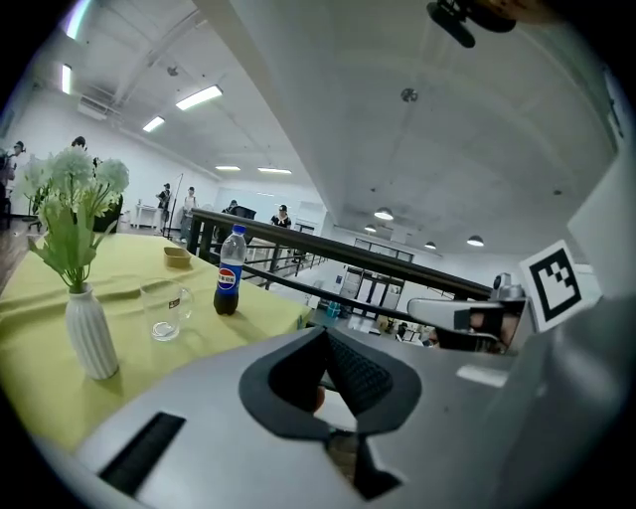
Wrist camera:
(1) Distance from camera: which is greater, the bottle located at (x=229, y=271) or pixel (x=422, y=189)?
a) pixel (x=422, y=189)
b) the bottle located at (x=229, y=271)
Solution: a) pixel (x=422, y=189)
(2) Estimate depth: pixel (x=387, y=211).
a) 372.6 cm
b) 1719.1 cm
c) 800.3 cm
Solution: a) 372.6 cm
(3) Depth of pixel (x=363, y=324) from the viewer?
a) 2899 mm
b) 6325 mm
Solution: b) 6325 mm
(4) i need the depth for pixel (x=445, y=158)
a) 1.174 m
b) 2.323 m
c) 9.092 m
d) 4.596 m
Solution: b) 2.323 m
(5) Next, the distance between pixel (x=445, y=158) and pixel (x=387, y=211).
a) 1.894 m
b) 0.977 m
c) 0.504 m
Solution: a) 1.894 m
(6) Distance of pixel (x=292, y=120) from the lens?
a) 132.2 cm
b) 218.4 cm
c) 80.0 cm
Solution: a) 132.2 cm
